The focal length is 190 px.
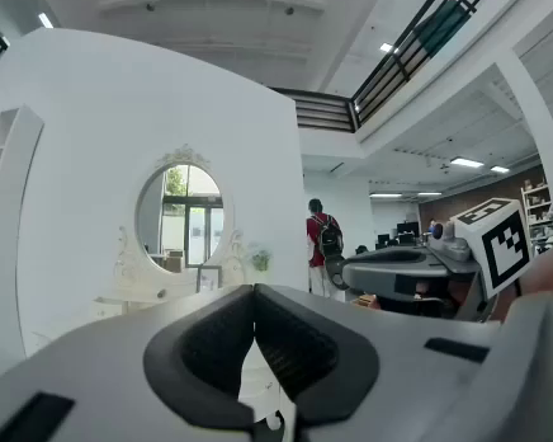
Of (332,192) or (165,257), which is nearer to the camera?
(165,257)

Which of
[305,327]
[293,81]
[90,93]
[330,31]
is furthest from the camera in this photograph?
[293,81]

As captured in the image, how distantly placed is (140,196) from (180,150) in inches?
13.36

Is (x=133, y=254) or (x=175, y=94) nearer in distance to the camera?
(x=133, y=254)

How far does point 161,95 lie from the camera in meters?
0.962

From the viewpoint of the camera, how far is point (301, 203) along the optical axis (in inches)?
45.59

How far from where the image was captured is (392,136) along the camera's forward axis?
2673mm

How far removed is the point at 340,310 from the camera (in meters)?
0.084

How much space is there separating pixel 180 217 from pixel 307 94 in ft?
11.641

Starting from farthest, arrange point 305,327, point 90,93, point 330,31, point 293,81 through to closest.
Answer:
point 293,81 > point 330,31 > point 90,93 > point 305,327

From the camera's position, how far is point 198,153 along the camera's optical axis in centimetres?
97.6

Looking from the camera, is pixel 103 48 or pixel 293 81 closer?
pixel 103 48

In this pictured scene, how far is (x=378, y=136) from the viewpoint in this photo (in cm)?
297.2

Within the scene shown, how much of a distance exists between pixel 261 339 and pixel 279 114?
1.331 meters

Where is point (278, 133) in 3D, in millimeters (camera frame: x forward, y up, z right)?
(1159, 559, 20)

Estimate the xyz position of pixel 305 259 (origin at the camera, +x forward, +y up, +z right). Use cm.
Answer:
(112.6, -22.6, 16.6)

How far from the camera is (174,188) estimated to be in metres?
0.979

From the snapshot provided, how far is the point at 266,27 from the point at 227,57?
133.0cm

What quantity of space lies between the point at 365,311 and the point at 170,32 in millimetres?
5697

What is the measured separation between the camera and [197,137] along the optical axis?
991 mm

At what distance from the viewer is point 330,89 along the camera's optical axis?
4.487 metres

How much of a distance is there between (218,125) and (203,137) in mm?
130

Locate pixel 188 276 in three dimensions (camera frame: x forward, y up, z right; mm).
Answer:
(918, -294, -443)
